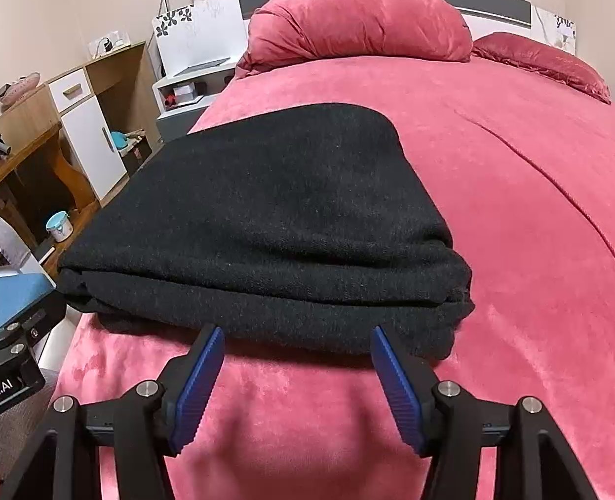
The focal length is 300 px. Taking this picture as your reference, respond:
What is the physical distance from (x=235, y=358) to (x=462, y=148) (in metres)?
0.37

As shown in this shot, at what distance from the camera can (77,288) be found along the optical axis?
17.3 cm

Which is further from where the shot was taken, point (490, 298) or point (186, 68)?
point (186, 68)

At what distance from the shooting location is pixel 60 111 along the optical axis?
858 millimetres

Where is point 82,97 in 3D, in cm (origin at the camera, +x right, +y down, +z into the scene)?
(-102.6, -69.5, 97.3)

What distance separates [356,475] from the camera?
13.9 cm

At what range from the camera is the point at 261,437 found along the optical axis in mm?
162

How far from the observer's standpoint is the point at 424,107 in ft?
1.56

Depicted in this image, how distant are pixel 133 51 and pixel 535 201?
2.18 metres

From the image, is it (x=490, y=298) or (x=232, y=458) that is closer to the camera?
(x=232, y=458)

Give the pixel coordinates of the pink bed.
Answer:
(550, 223)

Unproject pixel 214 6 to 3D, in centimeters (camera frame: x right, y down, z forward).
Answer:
(-54.0, -144.7, 130.8)

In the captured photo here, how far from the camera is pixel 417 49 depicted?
880 millimetres

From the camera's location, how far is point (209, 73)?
4.993 ft

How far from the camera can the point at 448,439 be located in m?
0.06

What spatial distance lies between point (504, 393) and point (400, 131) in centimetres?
35.8

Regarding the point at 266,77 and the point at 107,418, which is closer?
the point at 107,418

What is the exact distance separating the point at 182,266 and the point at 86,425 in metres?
0.13
